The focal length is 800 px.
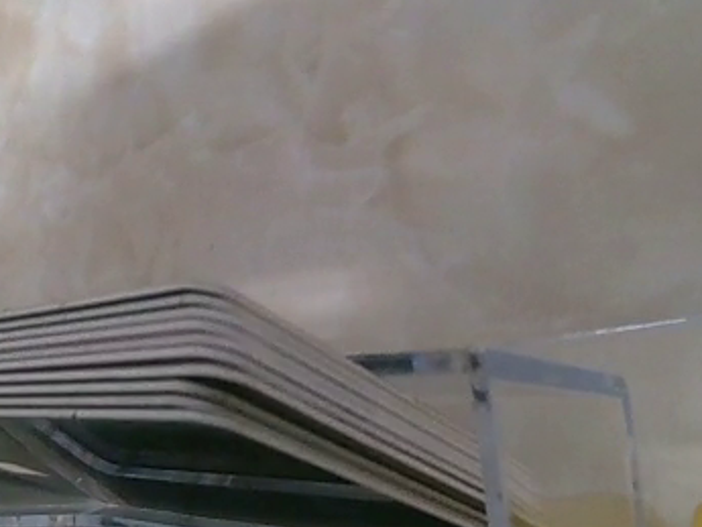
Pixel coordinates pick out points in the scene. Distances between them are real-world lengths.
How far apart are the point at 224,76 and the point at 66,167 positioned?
0.279 ft

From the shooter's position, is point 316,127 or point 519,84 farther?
point 316,127

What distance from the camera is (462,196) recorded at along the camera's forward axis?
17.8cm

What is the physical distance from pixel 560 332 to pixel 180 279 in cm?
12.0

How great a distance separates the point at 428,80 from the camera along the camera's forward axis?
0.184 meters

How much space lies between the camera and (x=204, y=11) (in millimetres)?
233

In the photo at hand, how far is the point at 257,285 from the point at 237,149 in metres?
0.039

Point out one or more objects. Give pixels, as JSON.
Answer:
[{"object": "tray", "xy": [617, 440]}]

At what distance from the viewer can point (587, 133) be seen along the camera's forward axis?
161mm

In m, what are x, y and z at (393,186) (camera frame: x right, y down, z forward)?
(0.010, -0.018, 0.190)

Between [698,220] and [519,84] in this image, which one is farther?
[519,84]

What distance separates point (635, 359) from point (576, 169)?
39 millimetres

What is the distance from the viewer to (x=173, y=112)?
241 mm

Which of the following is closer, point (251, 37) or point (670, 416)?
point (670, 416)

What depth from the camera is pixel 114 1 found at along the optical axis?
26.0 cm

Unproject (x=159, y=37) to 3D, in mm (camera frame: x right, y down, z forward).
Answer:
(-60, -71, 246)

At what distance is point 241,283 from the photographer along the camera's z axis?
0.728ft

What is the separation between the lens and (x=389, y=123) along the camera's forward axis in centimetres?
19.1
